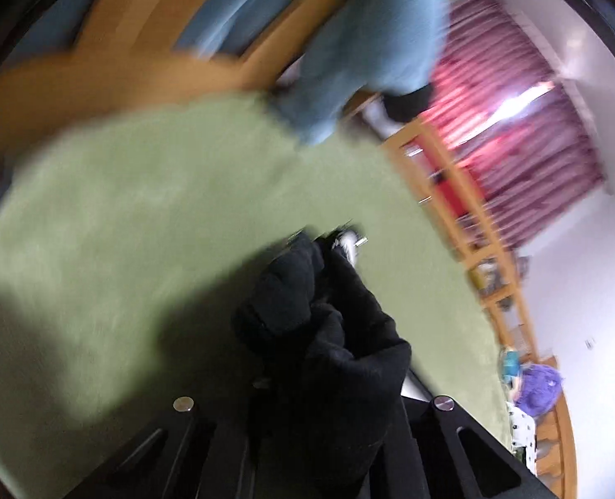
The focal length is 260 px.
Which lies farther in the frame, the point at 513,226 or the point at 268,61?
the point at 513,226

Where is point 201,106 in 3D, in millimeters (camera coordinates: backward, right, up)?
(-247, -123, 168)

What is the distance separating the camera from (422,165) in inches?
67.51

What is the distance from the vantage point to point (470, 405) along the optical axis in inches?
15.85

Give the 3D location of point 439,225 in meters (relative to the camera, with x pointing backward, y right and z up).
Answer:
(-1.045, 0.594, 0.118)

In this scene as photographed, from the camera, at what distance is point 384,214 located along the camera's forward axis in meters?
0.550

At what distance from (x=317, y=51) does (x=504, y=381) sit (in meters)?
1.493

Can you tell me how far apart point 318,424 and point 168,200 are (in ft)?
0.547

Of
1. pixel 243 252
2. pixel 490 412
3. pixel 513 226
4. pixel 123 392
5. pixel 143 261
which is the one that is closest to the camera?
pixel 123 392

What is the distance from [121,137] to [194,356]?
165 millimetres

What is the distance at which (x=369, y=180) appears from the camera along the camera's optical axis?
61.8 centimetres

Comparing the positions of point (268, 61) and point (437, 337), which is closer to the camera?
point (268, 61)

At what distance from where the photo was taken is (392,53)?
10.98 inches

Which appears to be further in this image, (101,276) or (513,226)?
(513,226)

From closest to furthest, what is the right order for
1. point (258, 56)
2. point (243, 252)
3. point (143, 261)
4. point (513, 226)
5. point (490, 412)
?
point (143, 261)
point (243, 252)
point (258, 56)
point (490, 412)
point (513, 226)

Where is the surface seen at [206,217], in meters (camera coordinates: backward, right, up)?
(-0.183, -0.077, 0.025)

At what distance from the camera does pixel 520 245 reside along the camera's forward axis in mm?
2029

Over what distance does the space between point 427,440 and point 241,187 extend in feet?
0.777

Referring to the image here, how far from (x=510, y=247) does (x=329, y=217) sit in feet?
8.982

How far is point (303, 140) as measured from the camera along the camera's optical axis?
429mm

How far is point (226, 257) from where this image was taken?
0.179 metres

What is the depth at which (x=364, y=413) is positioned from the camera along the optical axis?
57 mm

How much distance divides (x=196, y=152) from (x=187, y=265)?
0.389 feet
